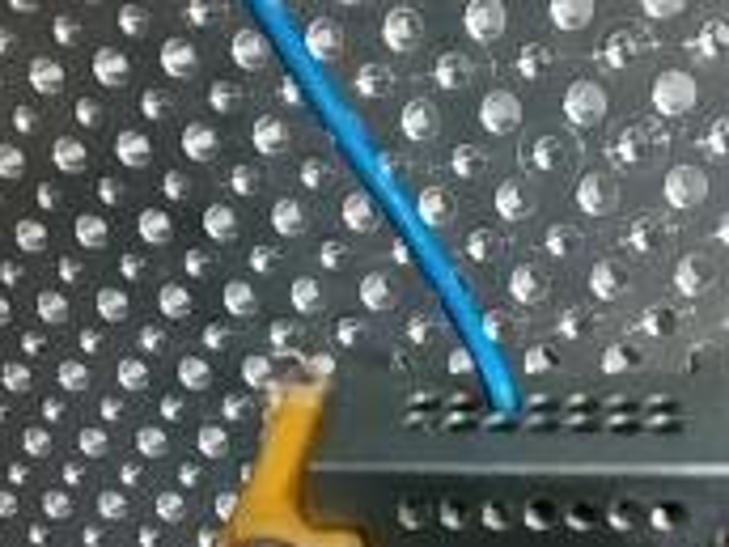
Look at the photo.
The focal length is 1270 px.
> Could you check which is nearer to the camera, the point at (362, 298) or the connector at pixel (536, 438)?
The connector at pixel (536, 438)
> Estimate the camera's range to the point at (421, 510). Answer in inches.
4.5in
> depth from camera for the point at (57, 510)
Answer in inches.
15.4in
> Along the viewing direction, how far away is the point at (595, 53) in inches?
10.6in
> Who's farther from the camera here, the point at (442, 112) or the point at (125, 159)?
The point at (125, 159)
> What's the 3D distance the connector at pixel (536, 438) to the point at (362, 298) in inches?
8.0in
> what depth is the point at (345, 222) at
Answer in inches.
12.2in
